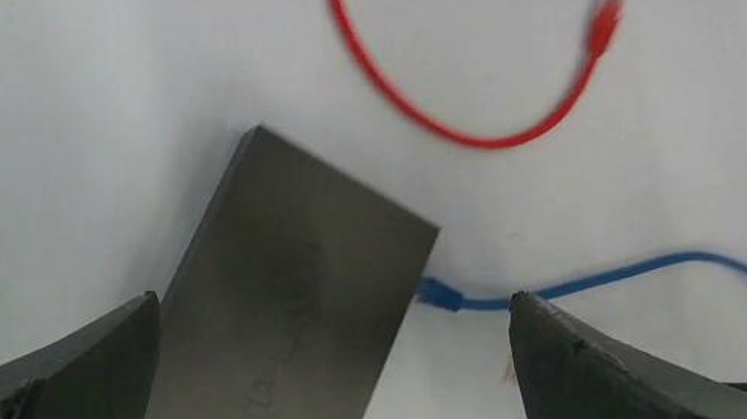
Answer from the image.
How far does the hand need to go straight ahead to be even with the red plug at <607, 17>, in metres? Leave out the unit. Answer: 0.240
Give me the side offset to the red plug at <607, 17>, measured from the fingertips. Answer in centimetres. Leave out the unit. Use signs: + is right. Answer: +16.1
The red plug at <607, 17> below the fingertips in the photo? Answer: no
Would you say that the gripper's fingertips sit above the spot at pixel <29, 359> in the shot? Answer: yes
